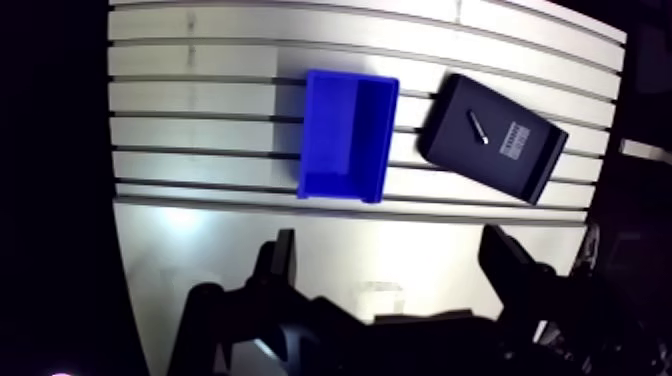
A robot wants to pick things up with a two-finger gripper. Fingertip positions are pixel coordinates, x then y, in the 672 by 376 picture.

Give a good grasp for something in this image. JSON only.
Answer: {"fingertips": [[289, 129], [321, 132]]}

